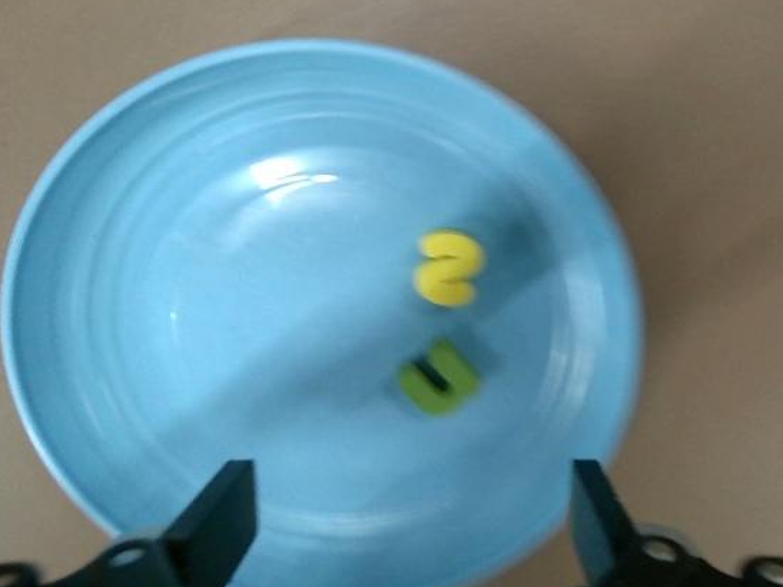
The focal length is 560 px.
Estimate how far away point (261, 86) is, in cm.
15.7
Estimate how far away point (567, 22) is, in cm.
17.3
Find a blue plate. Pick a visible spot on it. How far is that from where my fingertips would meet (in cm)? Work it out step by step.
Where the fingertips would meet: at (414, 473), depth ≈ 16.4 cm
Blue plate: at (214, 304), depth ≈ 18.6 cm
Ahead = object depth - fingertip depth = 18.6 - 16.4 = 2.2 cm
Right of the fingertips ≈ -6.9 cm
Down from the fingertips ≈ -4.9 cm
Straight-line distance = √(ahead² + right² + down²) = √(2.2² + (-6.9)² + (-4.9)²) = 8.7 cm
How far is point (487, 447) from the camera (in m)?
0.20
